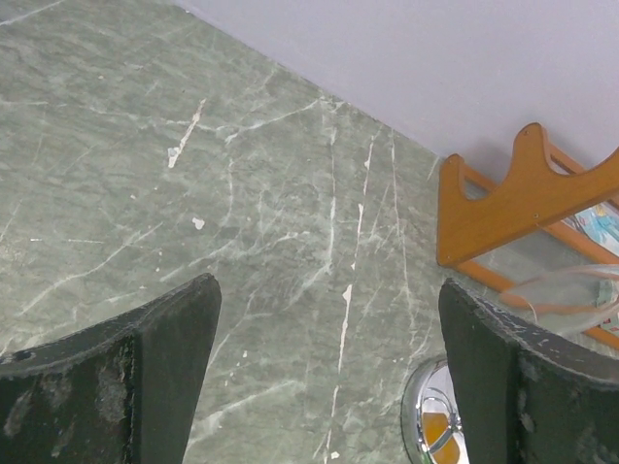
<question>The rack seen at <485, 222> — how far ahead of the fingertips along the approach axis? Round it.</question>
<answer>0.26 metres</answer>
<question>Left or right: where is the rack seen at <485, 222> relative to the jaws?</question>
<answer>right</answer>
